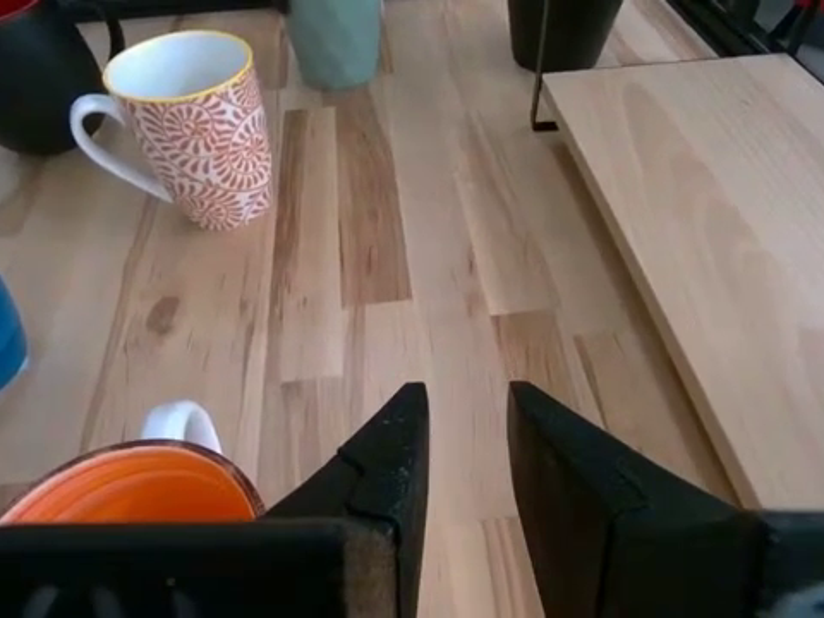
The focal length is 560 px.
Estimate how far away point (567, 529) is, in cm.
7.4
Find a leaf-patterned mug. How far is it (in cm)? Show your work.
Pixel: (224, 146)
Endpoints: (86, 152), (265, 119)
Apparent span = √((265 − 86)² + (152 − 119)²) = 182 px
True span ≈ 10.9 cm
Depth = focal length × true span ÷ apparent span = 560 × 10.9 ÷ 182 = 33.5 cm
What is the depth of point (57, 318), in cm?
34.2
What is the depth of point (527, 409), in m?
0.091
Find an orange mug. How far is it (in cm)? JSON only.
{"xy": [158, 479], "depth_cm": 17.7}
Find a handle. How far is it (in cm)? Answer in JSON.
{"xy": [93, 103], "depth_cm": 31.8}
